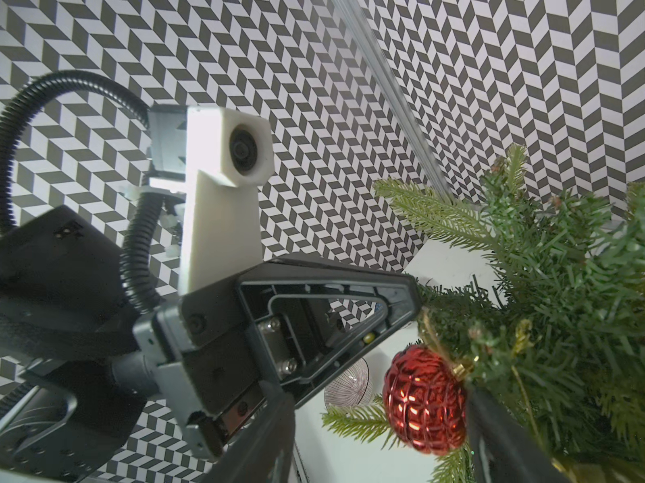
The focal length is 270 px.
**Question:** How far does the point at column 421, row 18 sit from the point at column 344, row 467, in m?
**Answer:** Roughly 0.804 meters in a straight line.

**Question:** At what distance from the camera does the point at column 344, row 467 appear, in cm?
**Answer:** Estimated at 49.6 centimeters.

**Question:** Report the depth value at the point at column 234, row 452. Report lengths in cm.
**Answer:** That's 6.9 centimeters.

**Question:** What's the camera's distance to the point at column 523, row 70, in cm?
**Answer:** Its depth is about 42.6 centimeters.

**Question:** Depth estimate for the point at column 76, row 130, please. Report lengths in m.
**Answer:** I'd say 0.494 meters.

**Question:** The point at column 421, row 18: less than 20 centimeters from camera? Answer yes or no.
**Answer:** no

